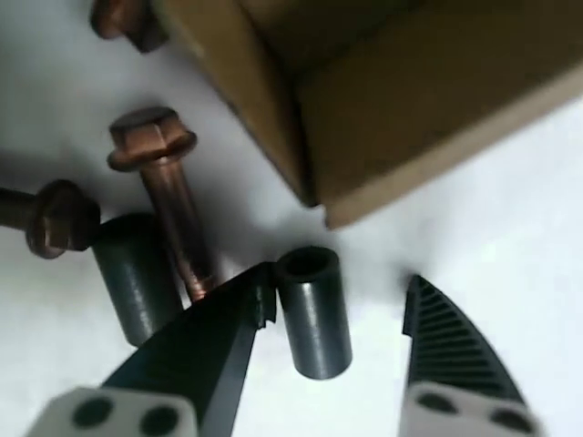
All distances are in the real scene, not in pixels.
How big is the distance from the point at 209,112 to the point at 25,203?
5.3 cm

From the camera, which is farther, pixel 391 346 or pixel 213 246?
pixel 391 346

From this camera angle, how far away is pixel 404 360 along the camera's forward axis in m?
0.163

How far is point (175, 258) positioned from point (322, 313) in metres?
0.047

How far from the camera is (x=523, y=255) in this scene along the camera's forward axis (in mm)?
140

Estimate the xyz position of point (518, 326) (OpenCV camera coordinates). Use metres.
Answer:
(0.082, 0.040, 0.155)

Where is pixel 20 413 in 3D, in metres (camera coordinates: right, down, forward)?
(-0.111, 0.077, 0.161)

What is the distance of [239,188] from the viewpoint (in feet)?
0.408

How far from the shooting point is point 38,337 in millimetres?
142

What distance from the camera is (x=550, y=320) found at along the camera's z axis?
0.153 m

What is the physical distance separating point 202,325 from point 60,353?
7.9 cm

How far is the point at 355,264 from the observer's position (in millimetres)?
142

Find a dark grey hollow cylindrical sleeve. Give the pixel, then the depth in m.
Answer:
(314, 314), 0.124 m

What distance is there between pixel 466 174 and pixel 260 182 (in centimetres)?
6.3

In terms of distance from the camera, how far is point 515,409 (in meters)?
0.074

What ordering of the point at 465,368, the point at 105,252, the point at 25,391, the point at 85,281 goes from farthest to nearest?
1. the point at 25,391
2. the point at 85,281
3. the point at 105,252
4. the point at 465,368

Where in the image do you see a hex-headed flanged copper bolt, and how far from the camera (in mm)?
[168, 196], 110 mm

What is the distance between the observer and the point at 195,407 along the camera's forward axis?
7.7cm

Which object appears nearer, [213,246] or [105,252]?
[105,252]
